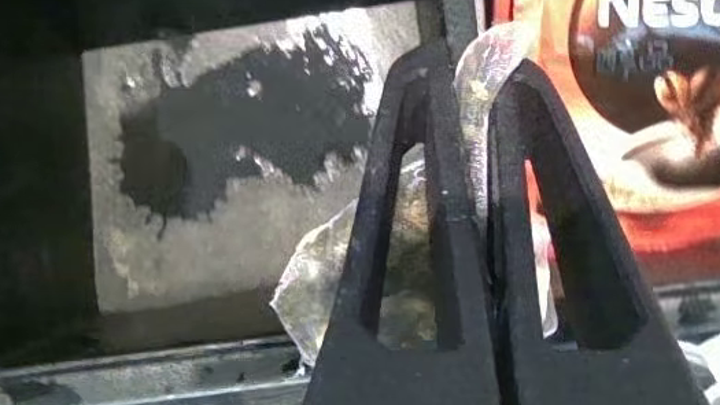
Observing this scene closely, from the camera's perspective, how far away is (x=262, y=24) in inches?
7.75

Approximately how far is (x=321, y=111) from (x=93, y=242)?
2.33 inches

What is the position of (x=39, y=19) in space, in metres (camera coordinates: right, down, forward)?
(-0.064, -0.037, 0.181)

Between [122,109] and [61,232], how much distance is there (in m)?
0.033

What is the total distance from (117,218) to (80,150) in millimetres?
18

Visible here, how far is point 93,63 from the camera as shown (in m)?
0.201

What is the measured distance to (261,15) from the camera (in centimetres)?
19.7

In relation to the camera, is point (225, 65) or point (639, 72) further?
point (225, 65)

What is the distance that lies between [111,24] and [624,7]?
115mm

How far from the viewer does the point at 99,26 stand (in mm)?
199

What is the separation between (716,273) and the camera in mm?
134

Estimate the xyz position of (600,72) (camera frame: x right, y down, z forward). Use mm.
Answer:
(39, -21, 141)

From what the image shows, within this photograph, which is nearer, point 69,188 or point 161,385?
point 161,385

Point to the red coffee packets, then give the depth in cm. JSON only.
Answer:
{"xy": [705, 55], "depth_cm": 14.0}

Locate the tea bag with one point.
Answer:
(402,246)

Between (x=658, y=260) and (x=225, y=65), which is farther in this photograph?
(x=225, y=65)

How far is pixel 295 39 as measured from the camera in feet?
0.645

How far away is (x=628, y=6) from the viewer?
0.451 feet

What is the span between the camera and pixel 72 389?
145mm
